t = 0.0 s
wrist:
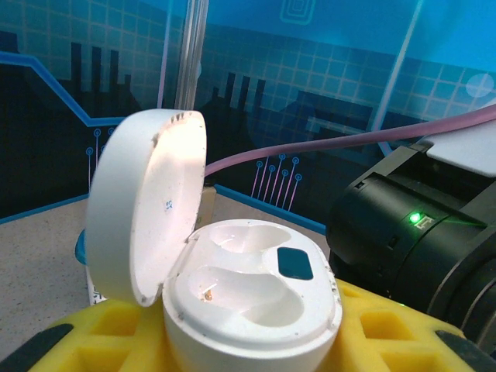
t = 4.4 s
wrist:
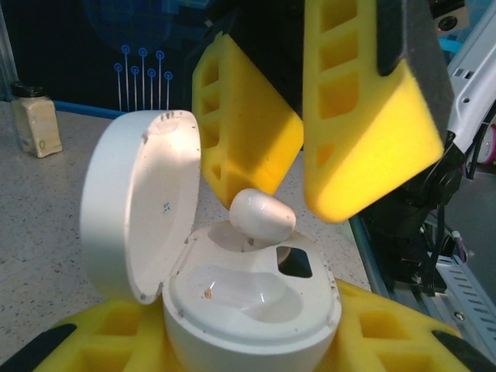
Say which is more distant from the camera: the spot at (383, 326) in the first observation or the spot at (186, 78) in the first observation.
the spot at (186, 78) in the first observation

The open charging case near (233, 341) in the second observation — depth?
5.1 cm

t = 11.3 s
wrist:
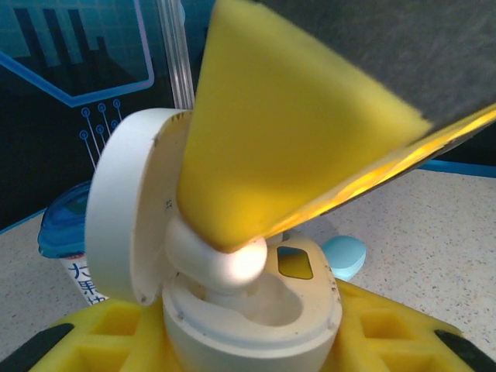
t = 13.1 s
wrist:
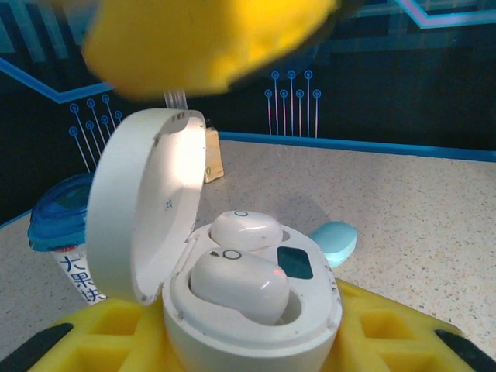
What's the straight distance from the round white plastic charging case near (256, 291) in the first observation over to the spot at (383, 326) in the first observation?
3.0 cm

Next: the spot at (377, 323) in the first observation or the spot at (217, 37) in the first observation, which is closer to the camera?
the spot at (377, 323) in the first observation

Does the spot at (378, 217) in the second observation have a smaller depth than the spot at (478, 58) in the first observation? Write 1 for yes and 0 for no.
1

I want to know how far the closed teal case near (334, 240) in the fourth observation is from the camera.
31.2 cm

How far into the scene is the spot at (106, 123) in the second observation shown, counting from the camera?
60.3 cm

